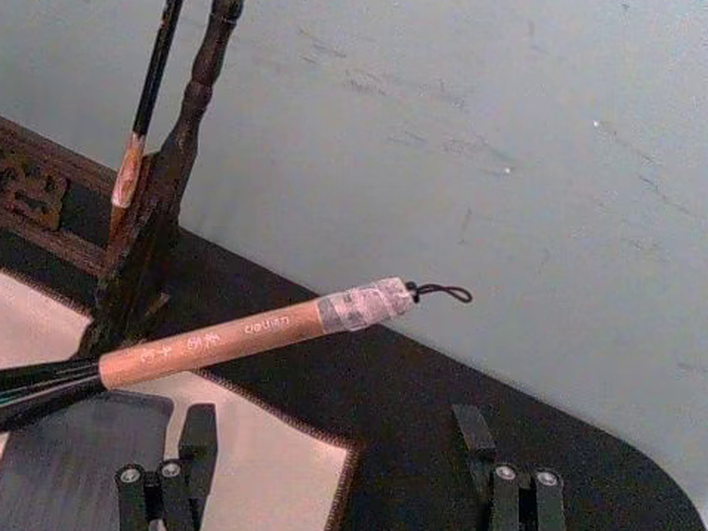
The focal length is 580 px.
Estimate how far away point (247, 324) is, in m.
0.21
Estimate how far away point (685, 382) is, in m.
0.43
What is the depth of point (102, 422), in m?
0.24
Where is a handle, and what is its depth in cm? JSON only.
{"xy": [348, 311], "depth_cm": 20.8}
